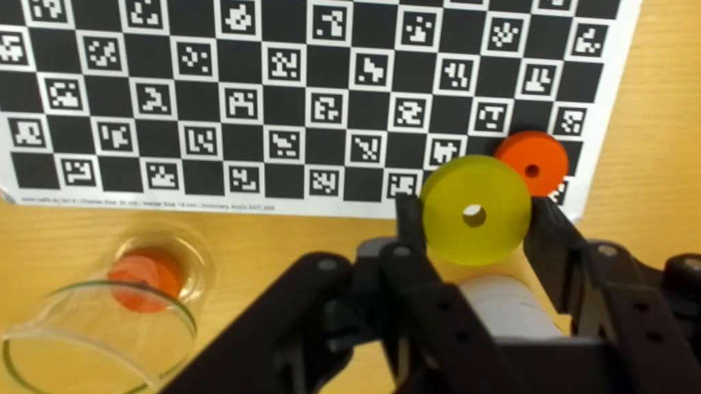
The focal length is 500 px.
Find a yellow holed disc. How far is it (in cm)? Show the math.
Position in the image: (474, 196)
Edges: (475, 155), (475, 265)
Apparent span = 265 − 155 = 110 px
Actual span ≈ 3.8 cm
Depth = focal length × actual span ÷ apparent span = 500 × 3.8 ÷ 110 = 17.3 cm
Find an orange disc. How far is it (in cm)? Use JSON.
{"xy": [532, 152], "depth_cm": 24.3}
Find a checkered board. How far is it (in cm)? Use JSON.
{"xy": [242, 62], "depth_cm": 22.7}
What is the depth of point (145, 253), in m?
0.265
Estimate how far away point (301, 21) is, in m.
0.221
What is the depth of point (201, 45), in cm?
22.3
